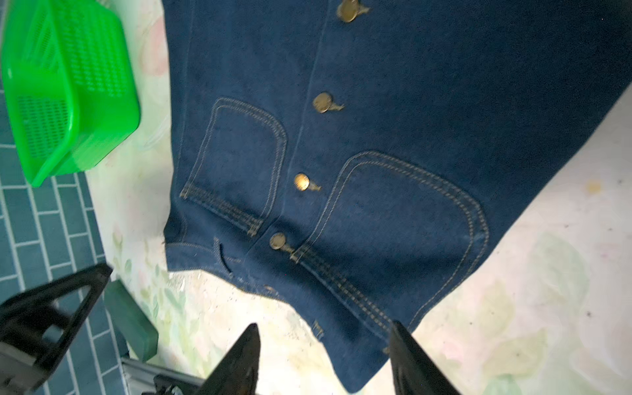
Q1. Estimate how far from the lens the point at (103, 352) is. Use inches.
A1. It's 23.6in away.

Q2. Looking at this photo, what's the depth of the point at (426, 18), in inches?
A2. It's roughly 6.6in from the lens.

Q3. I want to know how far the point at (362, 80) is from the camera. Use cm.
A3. 19.3cm from the camera.

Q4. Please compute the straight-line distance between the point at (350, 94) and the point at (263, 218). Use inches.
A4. About 5.9in apart.

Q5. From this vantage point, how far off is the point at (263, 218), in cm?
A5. It's 25.4cm away.

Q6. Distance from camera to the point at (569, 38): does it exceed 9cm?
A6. Yes.

